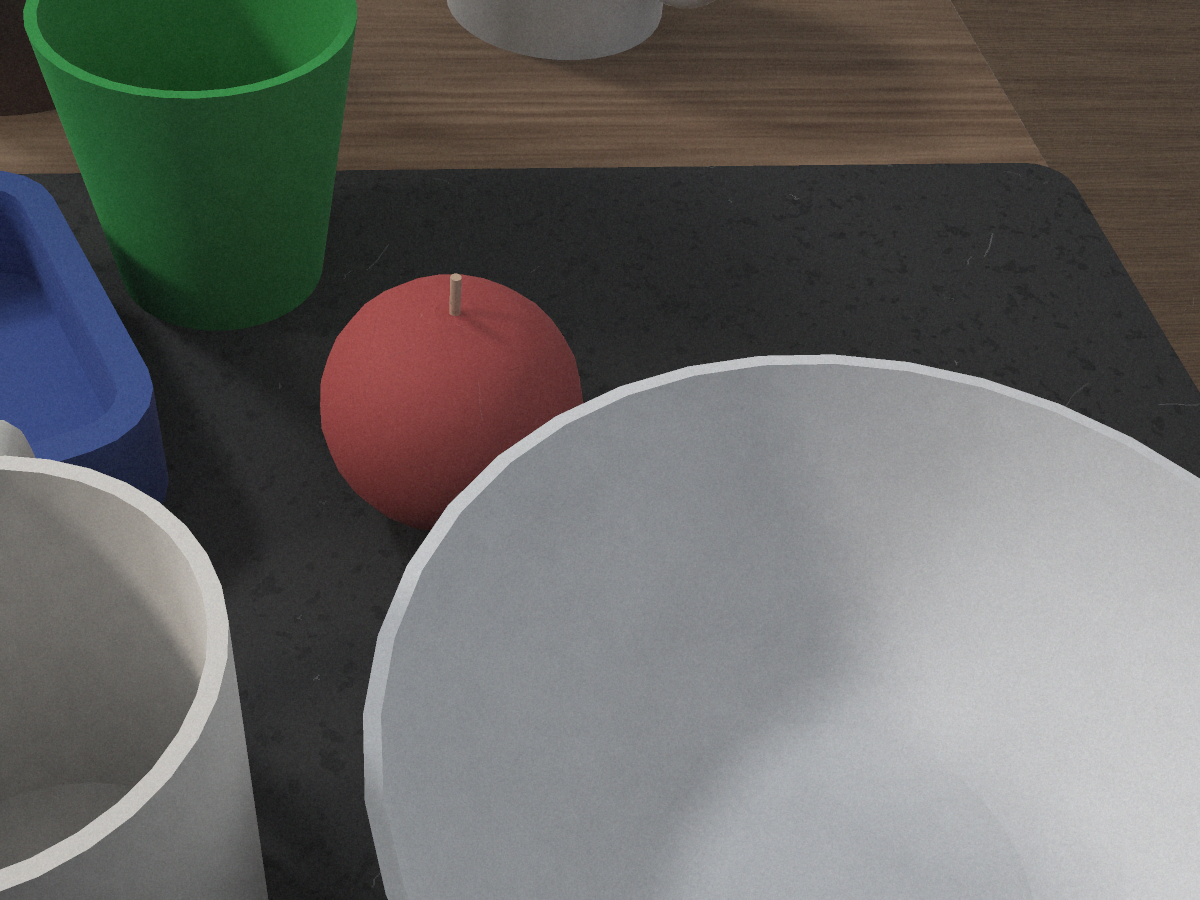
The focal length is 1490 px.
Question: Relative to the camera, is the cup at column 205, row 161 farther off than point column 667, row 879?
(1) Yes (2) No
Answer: 1

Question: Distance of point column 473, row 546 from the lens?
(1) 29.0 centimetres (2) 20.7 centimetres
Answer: 1

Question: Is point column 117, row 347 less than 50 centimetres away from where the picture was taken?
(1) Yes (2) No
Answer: 1

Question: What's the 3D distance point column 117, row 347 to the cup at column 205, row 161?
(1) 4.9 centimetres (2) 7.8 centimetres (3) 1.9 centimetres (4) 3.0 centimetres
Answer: 1

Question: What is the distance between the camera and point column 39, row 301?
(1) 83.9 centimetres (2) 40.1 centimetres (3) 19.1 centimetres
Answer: 2

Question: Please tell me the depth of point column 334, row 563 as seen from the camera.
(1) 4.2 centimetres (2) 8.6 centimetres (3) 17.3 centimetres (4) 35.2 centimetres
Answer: 4

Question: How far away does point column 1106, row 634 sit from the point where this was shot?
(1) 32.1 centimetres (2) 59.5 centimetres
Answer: 1

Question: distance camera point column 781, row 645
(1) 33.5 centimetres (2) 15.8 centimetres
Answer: 1

